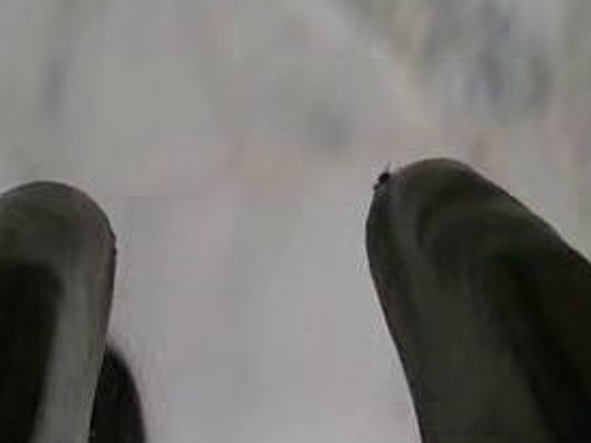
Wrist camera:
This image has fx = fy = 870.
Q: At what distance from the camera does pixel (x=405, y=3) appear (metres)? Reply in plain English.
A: Seen from the camera, pixel (x=405, y=3) lies at a depth of 0.655 m.
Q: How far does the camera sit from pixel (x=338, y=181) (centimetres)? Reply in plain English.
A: Pixel (x=338, y=181) is at a depth of 64.1 cm.
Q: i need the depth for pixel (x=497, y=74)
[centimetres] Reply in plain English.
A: From the lens, pixel (x=497, y=74) is about 65.8 cm away.
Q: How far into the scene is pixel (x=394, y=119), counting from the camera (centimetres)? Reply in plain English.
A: From the lens, pixel (x=394, y=119) is about 64.8 cm away.
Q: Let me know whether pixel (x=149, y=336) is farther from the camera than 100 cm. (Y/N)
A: N
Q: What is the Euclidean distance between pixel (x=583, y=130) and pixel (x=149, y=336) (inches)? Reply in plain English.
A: Going straight from pixel (x=583, y=130) to pixel (x=149, y=336) covers 14.0 in.
